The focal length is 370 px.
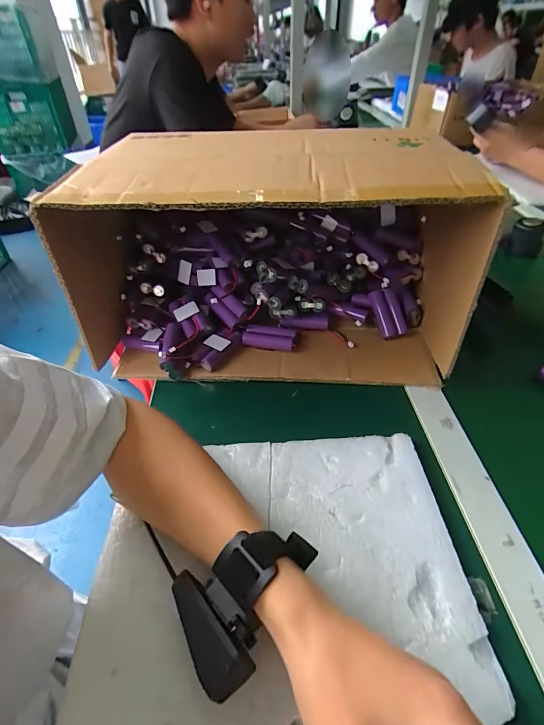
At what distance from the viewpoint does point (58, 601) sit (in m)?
0.293

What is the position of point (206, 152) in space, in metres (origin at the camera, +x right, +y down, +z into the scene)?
(-0.084, -0.270, 0.479)

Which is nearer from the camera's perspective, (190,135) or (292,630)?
(292,630)

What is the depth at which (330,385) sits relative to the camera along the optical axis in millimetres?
448

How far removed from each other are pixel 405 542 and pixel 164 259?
0.447 m

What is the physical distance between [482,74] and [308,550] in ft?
7.424

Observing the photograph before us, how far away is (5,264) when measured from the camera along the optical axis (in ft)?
7.110

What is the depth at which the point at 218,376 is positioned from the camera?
0.457 meters

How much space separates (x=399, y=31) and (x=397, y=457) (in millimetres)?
2687

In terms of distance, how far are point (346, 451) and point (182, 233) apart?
1.143 ft

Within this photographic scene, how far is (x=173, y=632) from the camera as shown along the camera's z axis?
10.13 inches

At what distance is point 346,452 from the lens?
0.366 metres

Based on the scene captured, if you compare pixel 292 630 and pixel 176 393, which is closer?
pixel 292 630

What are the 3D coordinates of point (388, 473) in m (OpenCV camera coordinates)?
(0.108, 0.103, 0.346)

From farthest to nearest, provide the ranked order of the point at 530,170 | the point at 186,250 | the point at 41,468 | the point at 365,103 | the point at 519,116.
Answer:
1. the point at 365,103
2. the point at 519,116
3. the point at 530,170
4. the point at 186,250
5. the point at 41,468

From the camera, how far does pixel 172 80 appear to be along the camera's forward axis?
782mm

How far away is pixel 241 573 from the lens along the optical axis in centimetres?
23.0

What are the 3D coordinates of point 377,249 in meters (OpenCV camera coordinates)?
(0.145, -0.155, 0.506)

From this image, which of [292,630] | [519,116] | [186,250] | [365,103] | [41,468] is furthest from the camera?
[365,103]

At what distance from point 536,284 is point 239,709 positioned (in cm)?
85.5

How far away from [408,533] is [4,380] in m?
0.314

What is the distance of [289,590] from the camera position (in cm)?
21.9

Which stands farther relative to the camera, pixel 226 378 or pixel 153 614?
pixel 226 378
